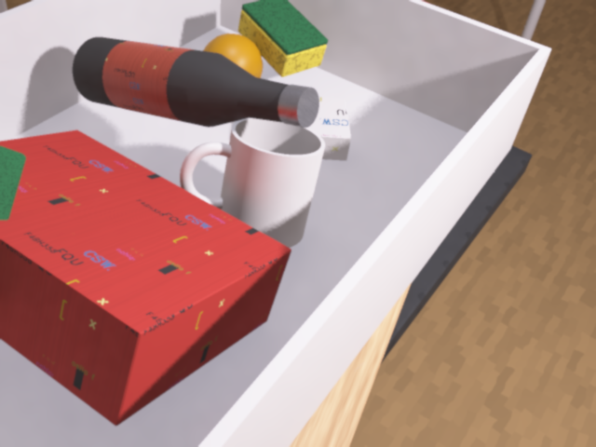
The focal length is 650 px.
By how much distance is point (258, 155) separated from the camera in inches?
19.19

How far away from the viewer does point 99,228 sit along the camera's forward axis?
411 millimetres

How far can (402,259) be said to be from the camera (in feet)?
1.525

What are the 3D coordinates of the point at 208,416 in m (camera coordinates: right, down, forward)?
(-0.060, 0.130, 0.436)

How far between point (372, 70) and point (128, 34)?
271 millimetres

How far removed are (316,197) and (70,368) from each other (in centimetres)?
30.0

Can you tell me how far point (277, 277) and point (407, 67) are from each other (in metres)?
0.343

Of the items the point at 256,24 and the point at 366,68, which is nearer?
the point at 256,24

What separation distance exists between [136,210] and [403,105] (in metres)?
0.389

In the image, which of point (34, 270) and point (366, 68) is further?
point (366, 68)

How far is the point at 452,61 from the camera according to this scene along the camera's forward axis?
67.2cm

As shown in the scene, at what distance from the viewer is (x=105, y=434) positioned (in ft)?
1.377

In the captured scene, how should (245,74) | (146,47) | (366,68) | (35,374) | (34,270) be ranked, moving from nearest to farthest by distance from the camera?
(34,270) → (35,374) → (245,74) → (146,47) → (366,68)

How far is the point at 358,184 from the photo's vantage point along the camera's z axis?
2.054ft

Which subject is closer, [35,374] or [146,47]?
[35,374]

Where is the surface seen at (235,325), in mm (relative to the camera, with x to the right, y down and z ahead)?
(-43, 69, 440)

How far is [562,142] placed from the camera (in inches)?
77.00

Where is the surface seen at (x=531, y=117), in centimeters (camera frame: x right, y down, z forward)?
(73.2, -33.2, 203.6)

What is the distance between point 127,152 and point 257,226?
0.615 feet

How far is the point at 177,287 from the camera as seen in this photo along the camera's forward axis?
380mm

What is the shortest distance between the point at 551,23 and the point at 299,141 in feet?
7.660

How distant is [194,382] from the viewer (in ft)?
1.488

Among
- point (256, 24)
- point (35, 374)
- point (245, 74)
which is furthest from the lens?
point (256, 24)
